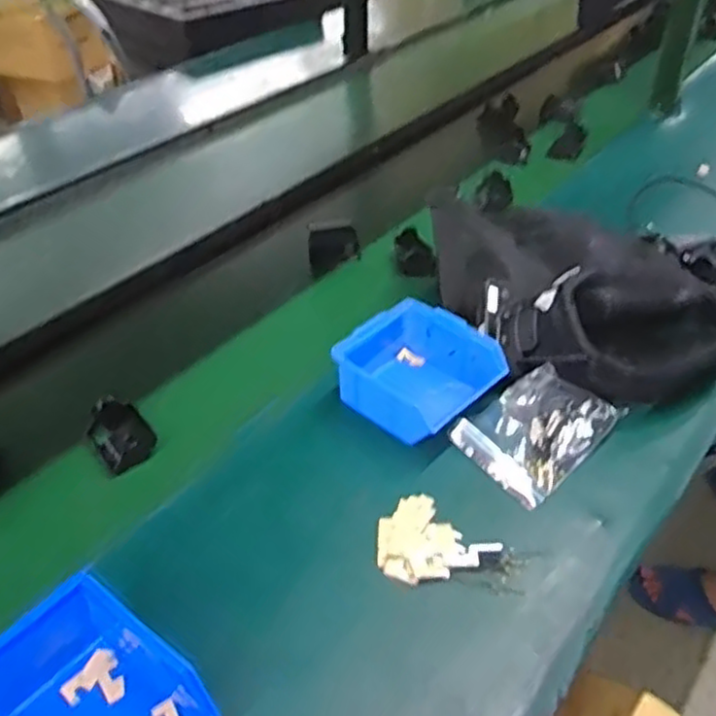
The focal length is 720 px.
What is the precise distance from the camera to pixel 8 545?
585 millimetres

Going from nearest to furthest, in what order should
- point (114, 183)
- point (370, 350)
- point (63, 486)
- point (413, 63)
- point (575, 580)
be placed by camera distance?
1. point (575, 580)
2. point (63, 486)
3. point (370, 350)
4. point (114, 183)
5. point (413, 63)

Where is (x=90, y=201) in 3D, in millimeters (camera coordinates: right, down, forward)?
(-436, -254, 1169)

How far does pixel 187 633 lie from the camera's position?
52.9 centimetres

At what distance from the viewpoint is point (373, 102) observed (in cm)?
159.4

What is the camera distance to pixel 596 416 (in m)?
0.708

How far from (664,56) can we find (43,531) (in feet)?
4.114

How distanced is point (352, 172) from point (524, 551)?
857 millimetres

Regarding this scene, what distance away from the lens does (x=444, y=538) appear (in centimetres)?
60.0

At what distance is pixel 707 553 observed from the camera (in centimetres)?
141.5

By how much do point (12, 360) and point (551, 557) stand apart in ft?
2.016

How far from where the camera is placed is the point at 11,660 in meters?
0.453

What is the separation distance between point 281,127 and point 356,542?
1073 millimetres

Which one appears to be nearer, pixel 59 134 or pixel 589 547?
pixel 589 547

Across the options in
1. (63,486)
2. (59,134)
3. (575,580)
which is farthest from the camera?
(59,134)

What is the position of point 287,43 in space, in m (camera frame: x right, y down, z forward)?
(-0.177, -0.778, 1.800)

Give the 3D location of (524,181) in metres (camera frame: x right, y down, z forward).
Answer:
(0.262, -0.279, 1.152)

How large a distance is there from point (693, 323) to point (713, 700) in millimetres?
849

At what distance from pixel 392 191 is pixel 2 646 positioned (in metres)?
1.009

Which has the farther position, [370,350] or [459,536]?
[370,350]

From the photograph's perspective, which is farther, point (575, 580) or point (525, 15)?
point (525, 15)

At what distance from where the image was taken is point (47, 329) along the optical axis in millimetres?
850

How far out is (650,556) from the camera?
149.3 centimetres
